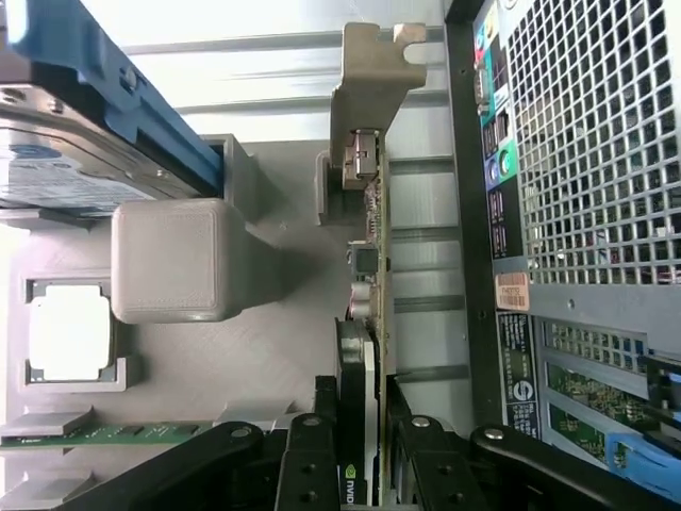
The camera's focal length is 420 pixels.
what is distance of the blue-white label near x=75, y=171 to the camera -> roughly 5.8 inches
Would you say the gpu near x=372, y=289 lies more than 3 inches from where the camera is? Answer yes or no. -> yes
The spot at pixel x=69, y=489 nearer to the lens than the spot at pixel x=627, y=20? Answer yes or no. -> no
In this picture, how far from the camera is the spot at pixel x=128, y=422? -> roughly 9.2 inches
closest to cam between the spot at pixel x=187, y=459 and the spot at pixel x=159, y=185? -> the spot at pixel x=187, y=459
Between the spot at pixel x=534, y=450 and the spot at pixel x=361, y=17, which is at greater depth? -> the spot at pixel x=361, y=17
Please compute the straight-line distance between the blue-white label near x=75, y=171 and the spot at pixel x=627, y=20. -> roughly 7.1 inches
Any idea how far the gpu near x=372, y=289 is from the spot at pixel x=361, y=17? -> roughly 7.6 inches
